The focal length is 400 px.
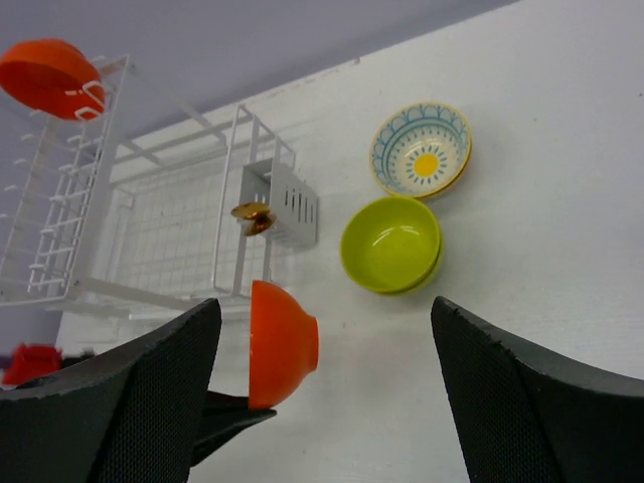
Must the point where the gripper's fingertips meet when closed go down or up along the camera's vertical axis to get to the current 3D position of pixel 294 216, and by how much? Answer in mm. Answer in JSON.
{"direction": "up", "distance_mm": 58}

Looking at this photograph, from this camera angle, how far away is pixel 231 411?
0.290m

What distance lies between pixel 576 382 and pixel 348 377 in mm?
444

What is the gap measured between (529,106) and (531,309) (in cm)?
25.5

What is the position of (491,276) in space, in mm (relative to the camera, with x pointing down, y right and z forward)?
(32, 183, 448)

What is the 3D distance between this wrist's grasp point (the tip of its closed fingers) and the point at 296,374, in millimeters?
185

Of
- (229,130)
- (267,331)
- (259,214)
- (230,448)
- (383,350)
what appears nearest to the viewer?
(267,331)

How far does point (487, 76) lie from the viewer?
0.529 m

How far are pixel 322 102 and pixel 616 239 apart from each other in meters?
0.460

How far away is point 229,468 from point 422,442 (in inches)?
10.42

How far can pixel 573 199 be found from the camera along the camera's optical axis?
43.4cm

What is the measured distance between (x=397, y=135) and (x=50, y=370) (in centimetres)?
44.1

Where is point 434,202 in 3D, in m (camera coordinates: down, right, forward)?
(-0.058, 0.133, 0.507)

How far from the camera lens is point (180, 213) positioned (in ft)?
2.388

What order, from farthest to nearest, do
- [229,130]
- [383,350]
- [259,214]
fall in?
[229,130]
[383,350]
[259,214]

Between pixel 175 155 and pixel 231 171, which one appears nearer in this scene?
pixel 231 171

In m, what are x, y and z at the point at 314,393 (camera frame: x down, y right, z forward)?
(0.185, -0.020, 0.500)

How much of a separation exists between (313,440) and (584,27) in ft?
2.012

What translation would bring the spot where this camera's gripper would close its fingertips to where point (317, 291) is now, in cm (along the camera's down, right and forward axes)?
(4.2, -1.6, 39.5)

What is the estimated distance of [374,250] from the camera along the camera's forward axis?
49.1 centimetres

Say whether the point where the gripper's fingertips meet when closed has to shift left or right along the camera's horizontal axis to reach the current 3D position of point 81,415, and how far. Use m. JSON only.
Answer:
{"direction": "left", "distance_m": 0.040}

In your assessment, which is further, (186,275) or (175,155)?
(175,155)

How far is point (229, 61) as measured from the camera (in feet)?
2.270

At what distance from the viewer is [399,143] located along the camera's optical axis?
1.693 feet

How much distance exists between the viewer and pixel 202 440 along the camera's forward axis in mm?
267

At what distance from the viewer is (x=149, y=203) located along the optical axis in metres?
0.782
